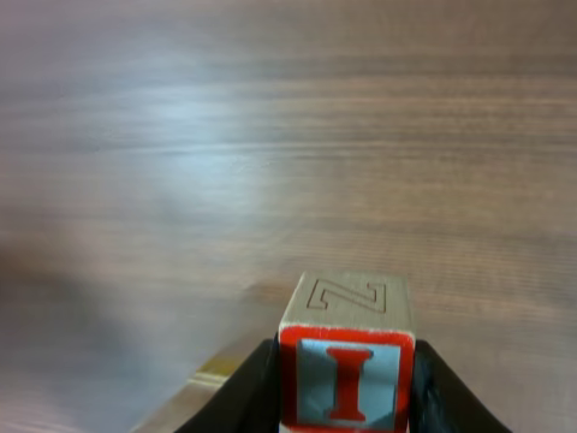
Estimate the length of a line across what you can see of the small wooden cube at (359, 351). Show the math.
Physical span ~ 2.9 cm
Opposite edges: (280, 351), (412, 351)
Span in the image = 412 - 280 = 132 px
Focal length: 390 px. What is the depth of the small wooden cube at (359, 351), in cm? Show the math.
Distance = focal length * physical span / span in the image = 390 * 2.9 / 132 = 8.6 cm
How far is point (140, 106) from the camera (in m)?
0.29
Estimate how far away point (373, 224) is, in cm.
26.4
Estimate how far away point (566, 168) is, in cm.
23.8
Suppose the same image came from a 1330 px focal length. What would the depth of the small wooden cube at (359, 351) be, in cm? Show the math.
Distance = focal length * physical span / span in the image = 1330 * 2.9 / 132 = 29.2 cm
